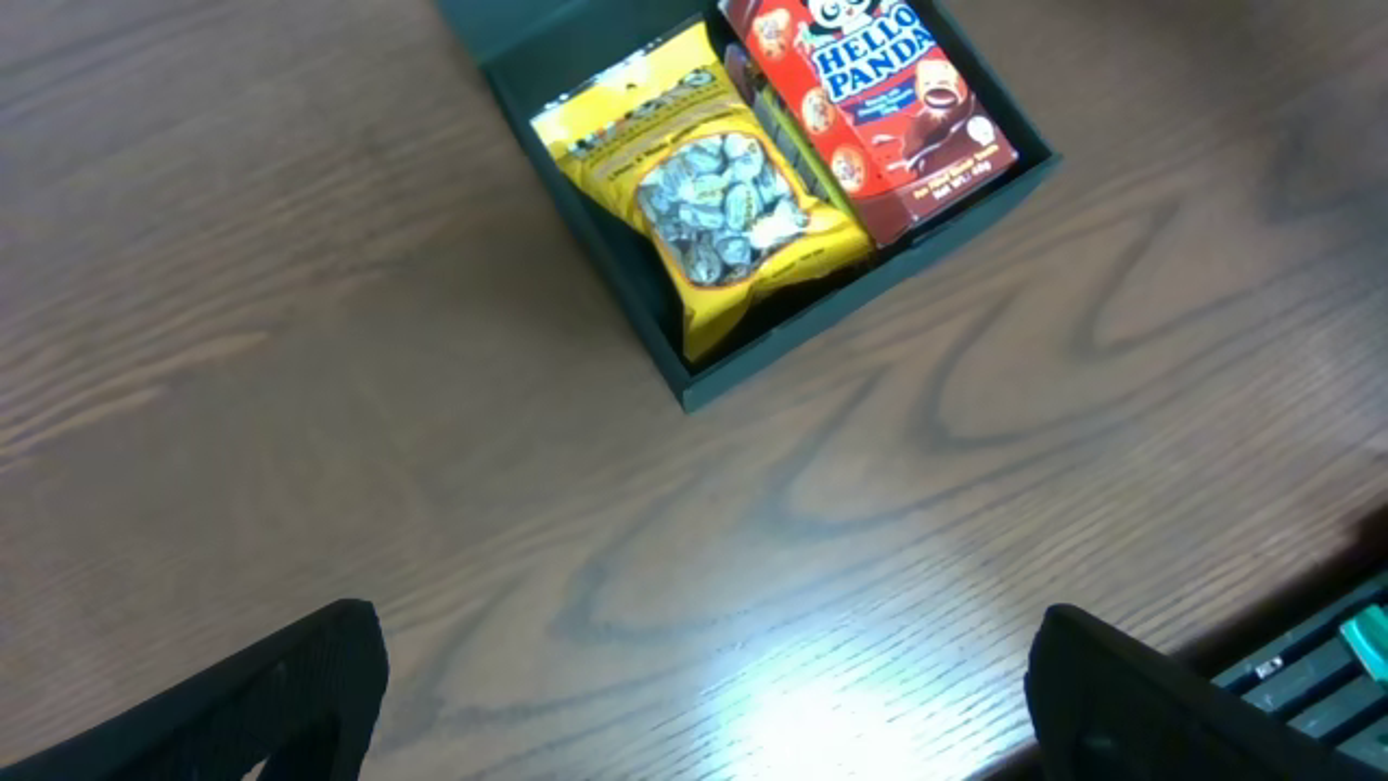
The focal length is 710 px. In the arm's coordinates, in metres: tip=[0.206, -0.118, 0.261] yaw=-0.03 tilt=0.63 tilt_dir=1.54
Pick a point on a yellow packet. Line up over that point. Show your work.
Yellow packet: pixel (653, 137)
Spot straight below the gripper: (696, 552)
Error right in the picture: about -0.023 m
Error up in the picture: about 0.207 m
Picture right, in the arm's axes = (cos(yaw), sin(yaw)) = (cos(-0.03), sin(-0.03)) = (1.000, -0.030)
Picture up, in the arm's axes = (-sin(yaw), cos(yaw)) = (0.030, 1.000)
Move = error right * picture right + error up * picture up = -0.023 * (1.000, -0.030) + 0.207 * (0.030, 1.000) = (-0.017, 0.208) m
New position = tip + move = (0.206, -0.118) + (-0.017, 0.208) = (0.189, 0.090) m
Distance to move = sqrt((-0.017)^2 + 0.208^2) = 0.209 m
Lined up to begin with (within 0.02 m)? 0.209 >= 0.02, so no
